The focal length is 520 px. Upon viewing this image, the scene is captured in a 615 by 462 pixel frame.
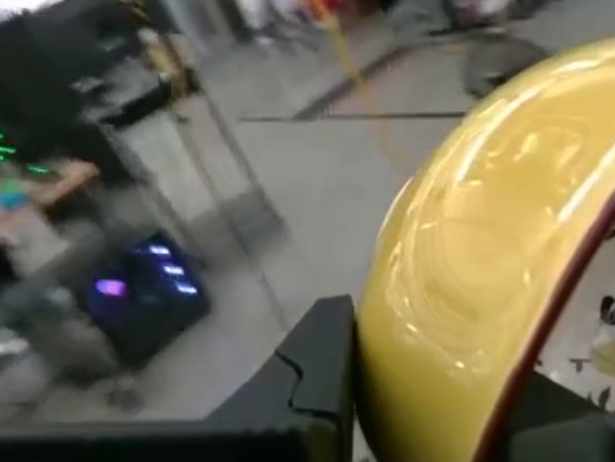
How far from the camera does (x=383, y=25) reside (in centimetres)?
609.9

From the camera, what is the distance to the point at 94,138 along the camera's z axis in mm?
2737

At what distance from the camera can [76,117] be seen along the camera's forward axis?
2.674 meters

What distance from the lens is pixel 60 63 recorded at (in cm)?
257.4

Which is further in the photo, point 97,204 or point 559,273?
point 97,204

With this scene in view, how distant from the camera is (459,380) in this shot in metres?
0.066

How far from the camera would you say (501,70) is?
8.090ft

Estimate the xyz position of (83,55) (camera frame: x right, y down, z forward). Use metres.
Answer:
(-1.122, -0.877, 2.595)

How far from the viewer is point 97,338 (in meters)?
2.610

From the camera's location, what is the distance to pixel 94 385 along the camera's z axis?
2.502 m

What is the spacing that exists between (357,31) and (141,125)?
13.696 ft

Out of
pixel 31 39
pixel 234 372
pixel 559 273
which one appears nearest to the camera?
pixel 559 273

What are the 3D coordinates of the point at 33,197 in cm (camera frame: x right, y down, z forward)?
(-121.4, -14.8, 232.1)

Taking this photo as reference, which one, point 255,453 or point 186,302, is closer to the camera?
point 255,453

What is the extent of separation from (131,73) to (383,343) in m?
2.913

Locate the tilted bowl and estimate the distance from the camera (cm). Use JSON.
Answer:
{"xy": [572, 241], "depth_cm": 6.0}

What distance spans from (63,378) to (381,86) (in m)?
3.283
